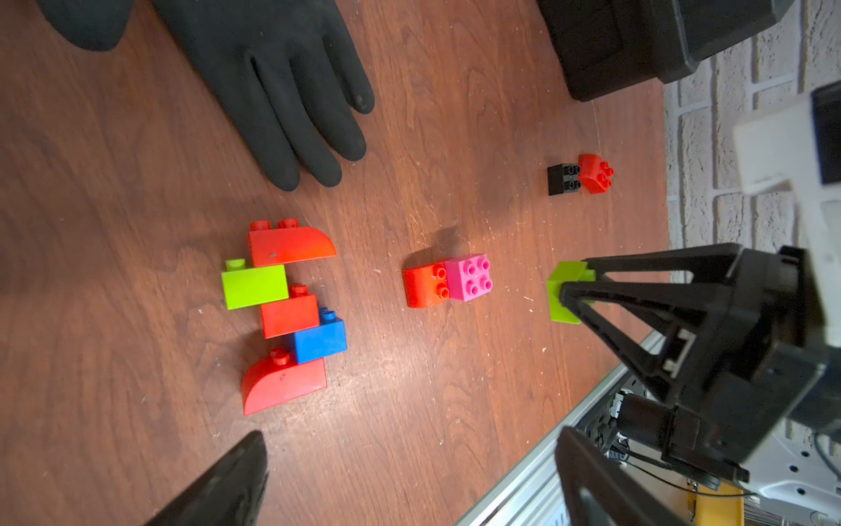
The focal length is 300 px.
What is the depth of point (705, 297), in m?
0.147
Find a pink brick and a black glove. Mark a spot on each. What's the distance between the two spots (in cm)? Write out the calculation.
Pink brick: at (468, 271), depth ≈ 24.4 cm
Black glove: at (273, 55), depth ≈ 16.9 cm
Gap across the image ≈ 17.1 cm
Depth gap = 24.4 - 16.9 = 7.5 cm
Distance = √(gap across the image² + depth gap²) = √(17.1² + 7.5²) = 18.7 cm
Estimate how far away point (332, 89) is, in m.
0.195
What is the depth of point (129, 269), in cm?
15.9
